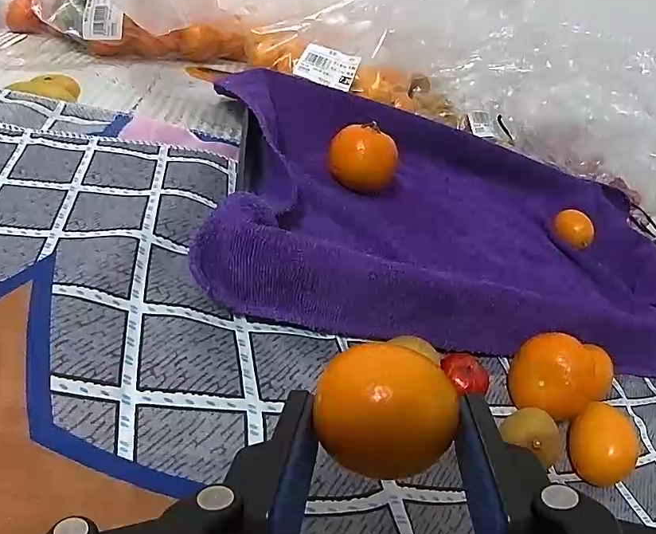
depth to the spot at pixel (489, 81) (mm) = 436
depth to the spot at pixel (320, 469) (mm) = 148
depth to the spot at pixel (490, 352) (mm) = 219
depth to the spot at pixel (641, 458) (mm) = 201
